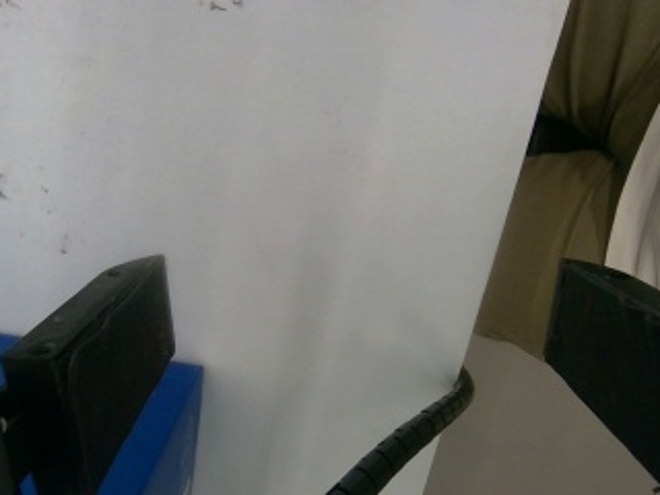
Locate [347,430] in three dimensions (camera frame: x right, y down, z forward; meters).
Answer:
(0.010, 0.105, 0.257)

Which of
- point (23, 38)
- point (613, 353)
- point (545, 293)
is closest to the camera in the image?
point (613, 353)

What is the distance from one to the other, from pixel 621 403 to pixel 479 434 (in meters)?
1.037

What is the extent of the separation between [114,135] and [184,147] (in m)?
0.035

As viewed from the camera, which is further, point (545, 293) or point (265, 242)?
point (545, 293)

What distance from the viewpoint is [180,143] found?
0.219 meters

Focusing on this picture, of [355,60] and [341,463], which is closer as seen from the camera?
[355,60]

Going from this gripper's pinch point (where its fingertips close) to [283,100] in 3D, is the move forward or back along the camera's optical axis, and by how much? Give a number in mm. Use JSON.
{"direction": "forward", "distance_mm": 104}

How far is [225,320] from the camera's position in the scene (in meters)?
0.240

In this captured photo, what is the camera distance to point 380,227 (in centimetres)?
23.3

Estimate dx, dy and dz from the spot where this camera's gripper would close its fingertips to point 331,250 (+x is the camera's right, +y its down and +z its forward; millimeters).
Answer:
(-5, -6, 121)

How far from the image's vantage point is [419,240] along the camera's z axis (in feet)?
0.773

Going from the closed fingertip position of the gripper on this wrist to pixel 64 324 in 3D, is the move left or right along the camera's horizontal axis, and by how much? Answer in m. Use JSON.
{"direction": "left", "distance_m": 0.047}

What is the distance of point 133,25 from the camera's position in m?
0.207

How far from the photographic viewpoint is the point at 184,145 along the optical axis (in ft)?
0.719

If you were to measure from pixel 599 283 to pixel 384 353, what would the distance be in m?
0.176

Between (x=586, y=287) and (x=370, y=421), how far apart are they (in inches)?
7.79

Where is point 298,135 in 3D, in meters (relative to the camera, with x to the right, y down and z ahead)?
(-0.016, -0.056, 0.221)

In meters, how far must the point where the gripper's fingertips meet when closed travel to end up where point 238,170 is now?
0.130

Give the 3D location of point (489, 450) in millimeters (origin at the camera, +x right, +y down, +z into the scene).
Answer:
(355, 453, 1006)

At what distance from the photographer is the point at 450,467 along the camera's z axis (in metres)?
1.017

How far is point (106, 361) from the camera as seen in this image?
0.070 m

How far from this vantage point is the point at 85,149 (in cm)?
21.7

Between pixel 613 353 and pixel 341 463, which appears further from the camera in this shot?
pixel 341 463

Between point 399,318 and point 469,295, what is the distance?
0.130 feet

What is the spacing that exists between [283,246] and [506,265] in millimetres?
214

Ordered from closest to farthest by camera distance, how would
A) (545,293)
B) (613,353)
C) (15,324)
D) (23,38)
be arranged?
(613,353) < (23,38) < (15,324) < (545,293)
